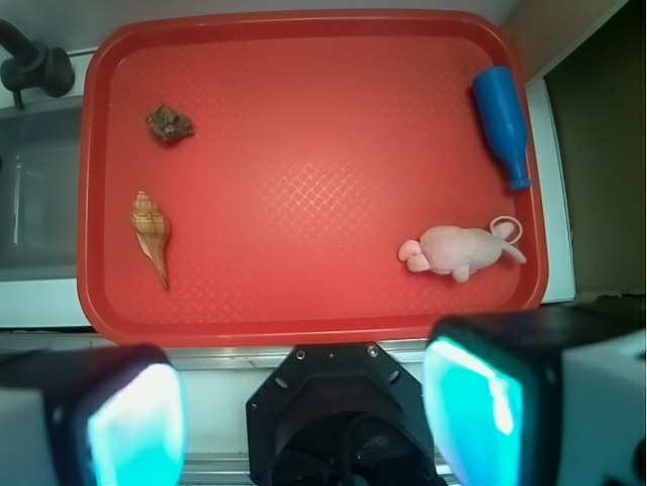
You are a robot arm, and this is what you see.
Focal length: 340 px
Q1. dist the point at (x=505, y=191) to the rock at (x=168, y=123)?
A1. 30.5 cm

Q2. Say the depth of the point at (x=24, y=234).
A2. 30.0 cm

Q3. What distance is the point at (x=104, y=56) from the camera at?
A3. 29.6 cm

